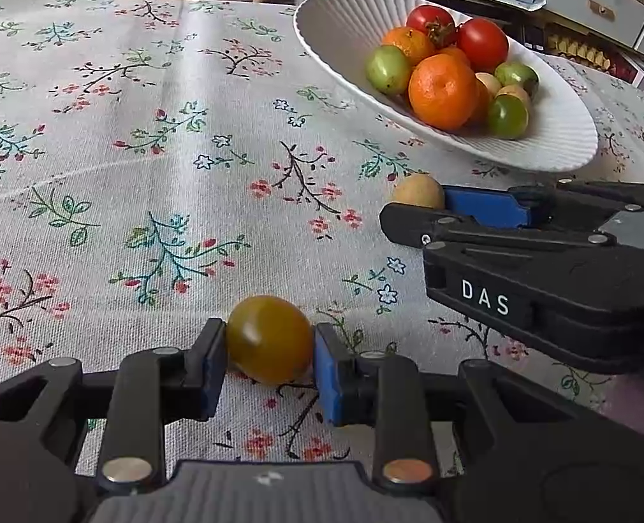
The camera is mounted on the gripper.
Q: please estimate depth for the flowered tablecloth seen at (80, 144)
A rough figure will do. Reply in plain English.
A: Close to 202mm.
Q: Along the viewing direction, how far away is the spot at (31, 157)? A rough figure will do. Reply in plain English.
A: I'd say 191mm.
Q: is the plate seen at (335, 42) more distant from the lens than the yellow-brown tomato seen at (270, 348)
A: yep
Q: How far is it from the flowered tablecloth seen at (80, 144) over to the tan fruit seen at (416, 192)? A rough figure will do. Reply in plain English.
A: 161mm
